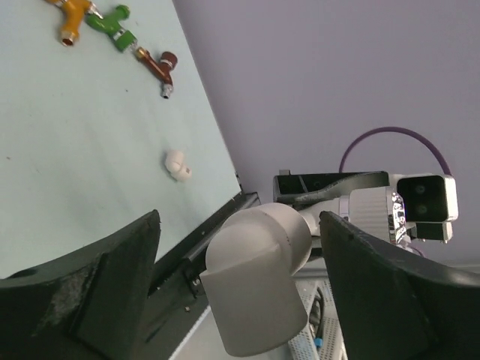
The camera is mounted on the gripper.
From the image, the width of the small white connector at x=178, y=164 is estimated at 3.9 centimetres.
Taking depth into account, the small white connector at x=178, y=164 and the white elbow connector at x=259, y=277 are 52.6 centimetres apart.
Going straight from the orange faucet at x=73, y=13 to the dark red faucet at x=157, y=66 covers 18.3 centimetres.
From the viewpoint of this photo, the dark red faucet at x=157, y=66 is 63.1 centimetres away.
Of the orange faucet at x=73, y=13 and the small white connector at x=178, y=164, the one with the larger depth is the small white connector.
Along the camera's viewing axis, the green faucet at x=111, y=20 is 54.4 centimetres out.
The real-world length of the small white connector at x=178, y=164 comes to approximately 6.9 centimetres.
